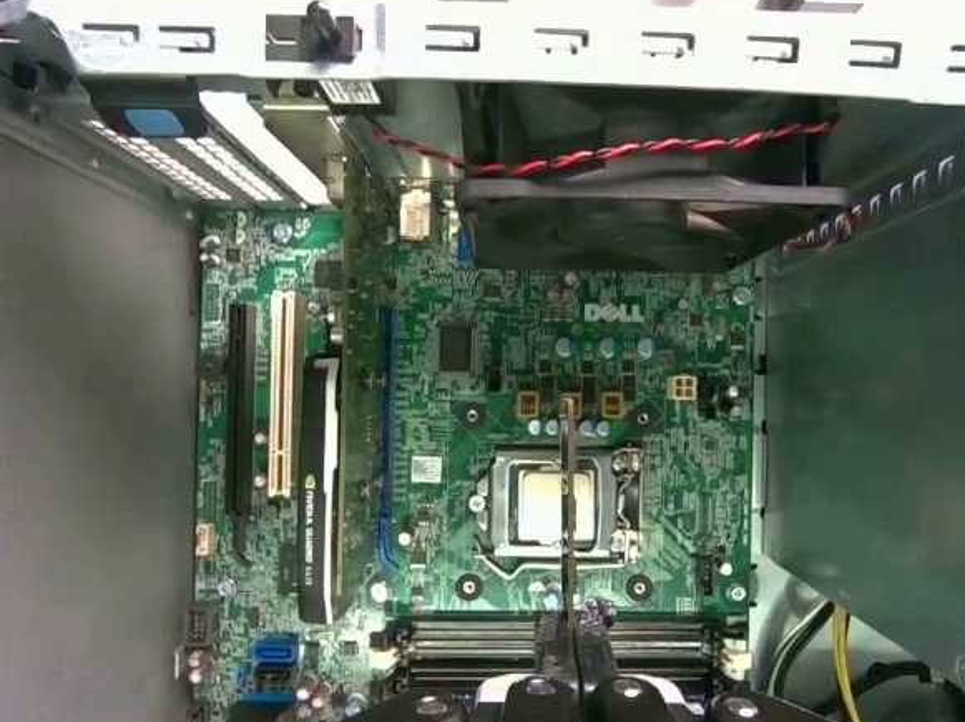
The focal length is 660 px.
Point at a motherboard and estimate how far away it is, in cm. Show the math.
Position in the image: (386, 379)
Edge pixels: (198, 462), (750, 477)
Size in the image = sqrt((750 - 198)^2 + (477 - 462)^2) = 552 px
Real size ≈ 24.3 cm
Depth = focal length * real size / size in the image = 660 * 24.3 / 552 = 29.1 cm
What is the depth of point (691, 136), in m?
0.15
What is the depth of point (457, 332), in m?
0.29
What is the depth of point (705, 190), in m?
0.15
